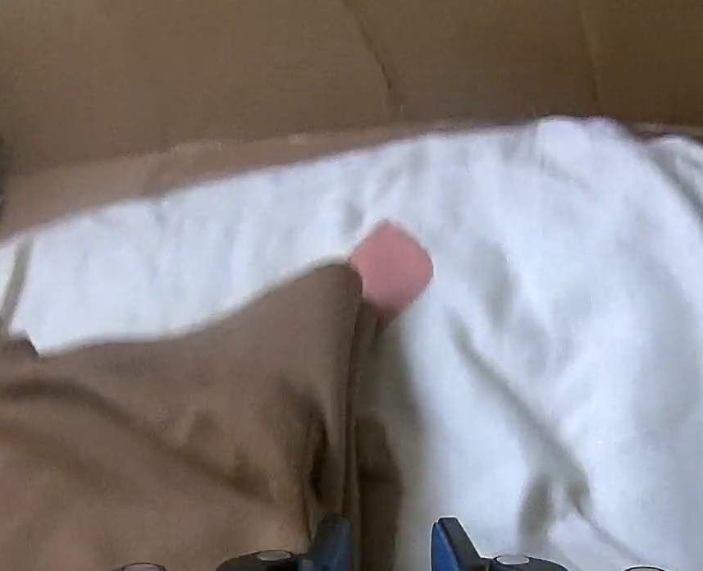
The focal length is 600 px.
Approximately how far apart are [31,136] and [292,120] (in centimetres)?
33.5

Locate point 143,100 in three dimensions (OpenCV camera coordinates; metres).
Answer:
(-0.161, -0.147, 0.440)

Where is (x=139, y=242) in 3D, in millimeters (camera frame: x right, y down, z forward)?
(-130, -29, 360)

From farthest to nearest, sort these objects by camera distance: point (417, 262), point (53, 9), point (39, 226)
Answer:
point (39, 226) > point (53, 9) > point (417, 262)

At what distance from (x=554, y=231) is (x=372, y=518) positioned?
0.428ft

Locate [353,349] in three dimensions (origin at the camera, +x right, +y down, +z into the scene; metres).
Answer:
(0.001, 0.023, 0.219)

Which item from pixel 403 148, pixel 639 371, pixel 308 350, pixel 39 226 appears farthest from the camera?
pixel 39 226

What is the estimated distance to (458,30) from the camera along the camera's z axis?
11.22 inches

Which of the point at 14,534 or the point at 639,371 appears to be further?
the point at 14,534

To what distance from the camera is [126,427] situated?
0.24 m

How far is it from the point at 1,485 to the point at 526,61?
33.1 centimetres

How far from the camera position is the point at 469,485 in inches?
7.35

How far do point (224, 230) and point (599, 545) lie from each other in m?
0.25

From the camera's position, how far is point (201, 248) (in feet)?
1.08

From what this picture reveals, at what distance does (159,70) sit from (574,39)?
0.940 feet

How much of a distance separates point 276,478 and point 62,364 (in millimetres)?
138

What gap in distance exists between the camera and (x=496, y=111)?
310 mm

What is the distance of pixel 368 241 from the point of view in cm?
27.7

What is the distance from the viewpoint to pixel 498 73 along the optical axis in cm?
29.3

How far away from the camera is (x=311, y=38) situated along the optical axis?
33.1 cm

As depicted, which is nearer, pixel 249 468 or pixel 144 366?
pixel 249 468

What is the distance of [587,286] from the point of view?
212 mm

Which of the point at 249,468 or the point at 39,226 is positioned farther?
the point at 39,226
